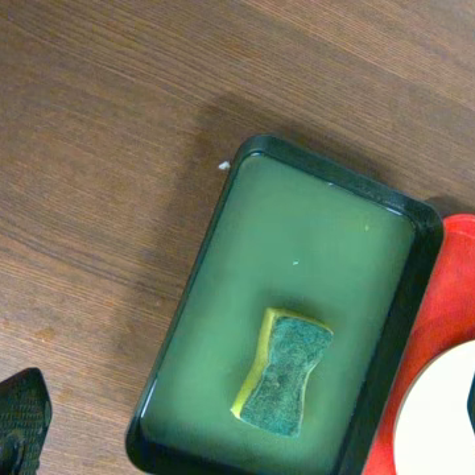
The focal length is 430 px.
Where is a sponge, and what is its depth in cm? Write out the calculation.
Pixel: (294, 338)
Endpoints: (262, 427), (302, 315)
Span in the image = sqrt((302 - 262)^2 + (427 - 315)^2) = 119 px
Physical span ≈ 9.4 cm
Depth = focal length * physical span / span in the image = 430 * 9.4 / 119 = 34.0 cm
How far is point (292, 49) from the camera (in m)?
0.383
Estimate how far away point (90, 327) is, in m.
0.344
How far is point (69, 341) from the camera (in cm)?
34.0
